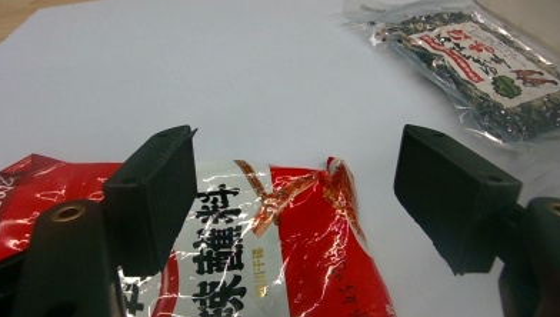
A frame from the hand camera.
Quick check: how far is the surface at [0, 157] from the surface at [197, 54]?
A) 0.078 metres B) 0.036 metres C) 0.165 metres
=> C
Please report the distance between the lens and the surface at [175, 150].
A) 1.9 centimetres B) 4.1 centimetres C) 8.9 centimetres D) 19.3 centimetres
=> C
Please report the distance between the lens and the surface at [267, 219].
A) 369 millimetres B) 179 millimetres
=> B
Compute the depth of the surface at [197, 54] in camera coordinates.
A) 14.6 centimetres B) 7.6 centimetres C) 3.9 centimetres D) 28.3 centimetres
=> D
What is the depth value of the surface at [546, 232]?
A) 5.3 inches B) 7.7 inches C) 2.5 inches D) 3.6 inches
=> C
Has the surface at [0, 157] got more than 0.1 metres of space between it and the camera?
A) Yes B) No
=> A
